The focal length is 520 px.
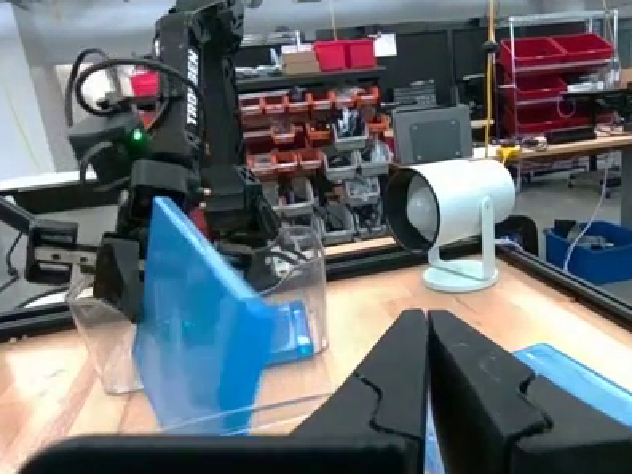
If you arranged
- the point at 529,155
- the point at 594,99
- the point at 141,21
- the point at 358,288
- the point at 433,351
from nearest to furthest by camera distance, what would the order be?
the point at 433,351 < the point at 358,288 < the point at 529,155 < the point at 594,99 < the point at 141,21

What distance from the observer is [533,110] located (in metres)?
3.036

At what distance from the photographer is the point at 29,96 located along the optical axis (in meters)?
4.705

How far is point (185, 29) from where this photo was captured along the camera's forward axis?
24.32 inches

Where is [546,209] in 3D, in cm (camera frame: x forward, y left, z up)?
(325.2, -152.1, 17.9)

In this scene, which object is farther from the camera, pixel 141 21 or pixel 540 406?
pixel 141 21

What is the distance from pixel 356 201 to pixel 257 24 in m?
2.980

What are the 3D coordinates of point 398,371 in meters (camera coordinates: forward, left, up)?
(0.075, -0.012, -0.020)

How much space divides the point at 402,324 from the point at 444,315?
0.035 ft

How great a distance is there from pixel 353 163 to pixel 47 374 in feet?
5.722

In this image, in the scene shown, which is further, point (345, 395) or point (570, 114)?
point (570, 114)

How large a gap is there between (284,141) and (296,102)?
16.3cm

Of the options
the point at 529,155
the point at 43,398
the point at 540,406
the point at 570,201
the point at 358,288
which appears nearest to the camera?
the point at 540,406

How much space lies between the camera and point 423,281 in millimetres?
677

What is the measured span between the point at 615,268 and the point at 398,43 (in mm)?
2706

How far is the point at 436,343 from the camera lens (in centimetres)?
8.7

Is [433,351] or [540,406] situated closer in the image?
[540,406]

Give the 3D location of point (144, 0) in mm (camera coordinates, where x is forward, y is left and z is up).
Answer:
(4655, 1462, 2040)

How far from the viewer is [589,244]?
2.435 meters

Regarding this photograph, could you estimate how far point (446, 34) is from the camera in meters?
4.247

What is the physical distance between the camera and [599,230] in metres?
2.493

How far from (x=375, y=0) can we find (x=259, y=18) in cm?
104.5

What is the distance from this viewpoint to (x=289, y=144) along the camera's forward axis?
2.208m
